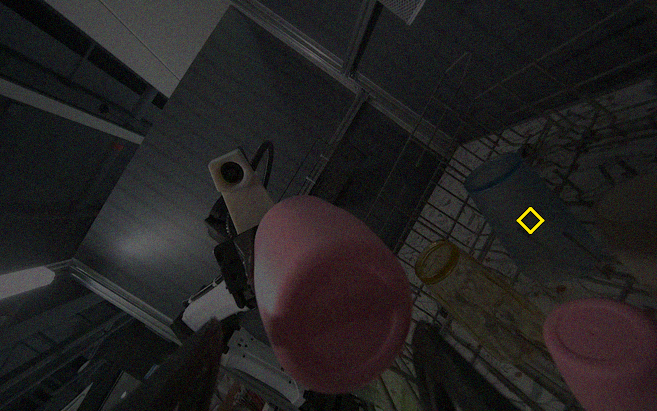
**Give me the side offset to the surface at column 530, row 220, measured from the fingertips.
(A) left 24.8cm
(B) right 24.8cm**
(B) right 24.8cm

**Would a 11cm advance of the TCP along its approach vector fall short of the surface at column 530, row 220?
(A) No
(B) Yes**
(B) Yes

